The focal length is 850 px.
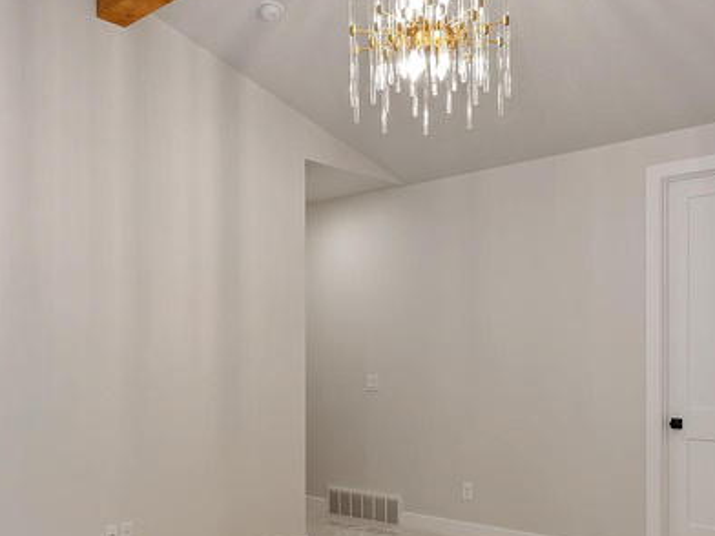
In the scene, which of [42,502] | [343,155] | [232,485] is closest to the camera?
[42,502]

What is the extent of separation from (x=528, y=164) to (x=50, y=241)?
121 inches

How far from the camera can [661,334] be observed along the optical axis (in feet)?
16.3

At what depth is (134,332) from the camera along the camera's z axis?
14.3 feet

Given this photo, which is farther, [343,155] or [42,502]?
[343,155]

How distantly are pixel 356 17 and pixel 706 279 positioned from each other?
2396 mm

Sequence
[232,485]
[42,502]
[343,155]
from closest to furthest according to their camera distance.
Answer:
[42,502] → [232,485] → [343,155]

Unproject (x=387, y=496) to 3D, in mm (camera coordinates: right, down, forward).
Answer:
(215, 1726, 6180)

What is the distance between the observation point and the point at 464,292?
5908mm

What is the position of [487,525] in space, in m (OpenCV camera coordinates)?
(0.87, 1.75, 5.59)

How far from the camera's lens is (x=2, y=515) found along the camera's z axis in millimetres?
3731

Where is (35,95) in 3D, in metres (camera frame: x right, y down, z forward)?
(-1.55, -0.80, 4.11)

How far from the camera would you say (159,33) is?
4697 mm

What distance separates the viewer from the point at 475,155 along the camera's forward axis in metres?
5.69

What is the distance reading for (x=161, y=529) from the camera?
437 centimetres

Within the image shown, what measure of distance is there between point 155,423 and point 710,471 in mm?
3096

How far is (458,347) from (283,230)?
1.53m

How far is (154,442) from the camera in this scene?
4397 mm

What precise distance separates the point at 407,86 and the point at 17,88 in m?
1.88

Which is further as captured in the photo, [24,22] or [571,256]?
[571,256]

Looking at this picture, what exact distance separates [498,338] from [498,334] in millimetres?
24

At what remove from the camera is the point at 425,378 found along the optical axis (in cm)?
608

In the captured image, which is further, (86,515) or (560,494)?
(560,494)
